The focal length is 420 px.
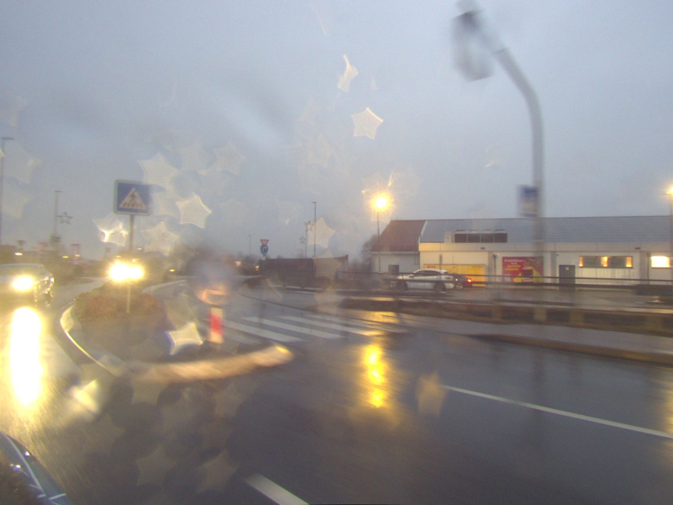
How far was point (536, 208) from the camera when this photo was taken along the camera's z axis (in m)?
10.4

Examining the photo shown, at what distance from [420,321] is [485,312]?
3.26 metres

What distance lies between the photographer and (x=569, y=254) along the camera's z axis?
35.4 metres

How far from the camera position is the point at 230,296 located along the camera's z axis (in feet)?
20.4

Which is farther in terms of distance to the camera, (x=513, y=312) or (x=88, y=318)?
(x=513, y=312)

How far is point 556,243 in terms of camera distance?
117ft

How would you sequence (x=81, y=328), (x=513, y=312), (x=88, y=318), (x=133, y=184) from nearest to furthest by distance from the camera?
(x=81, y=328)
(x=88, y=318)
(x=133, y=184)
(x=513, y=312)

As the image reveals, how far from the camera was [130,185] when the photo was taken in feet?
35.7

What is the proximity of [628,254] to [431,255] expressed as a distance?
16284 mm

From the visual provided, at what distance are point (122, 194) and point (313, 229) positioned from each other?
36169 mm

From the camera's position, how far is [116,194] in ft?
35.3

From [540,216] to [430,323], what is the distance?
12.9 ft

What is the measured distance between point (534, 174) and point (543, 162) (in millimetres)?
342

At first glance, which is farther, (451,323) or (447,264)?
(447,264)

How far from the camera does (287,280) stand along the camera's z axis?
6220 mm

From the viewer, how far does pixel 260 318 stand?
38.8 metres

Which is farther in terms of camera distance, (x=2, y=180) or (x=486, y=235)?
(x=486, y=235)

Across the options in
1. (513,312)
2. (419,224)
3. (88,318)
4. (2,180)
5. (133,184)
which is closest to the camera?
(88,318)

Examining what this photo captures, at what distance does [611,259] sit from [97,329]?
37.8m

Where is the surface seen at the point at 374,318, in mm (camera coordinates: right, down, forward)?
(1163, 1930, 12566)

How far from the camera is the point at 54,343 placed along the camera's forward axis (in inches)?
316

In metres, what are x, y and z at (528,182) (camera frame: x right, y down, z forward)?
(4.76, -1.70, 10.16)

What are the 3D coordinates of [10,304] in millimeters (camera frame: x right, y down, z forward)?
(-12568, 1968, 16838)
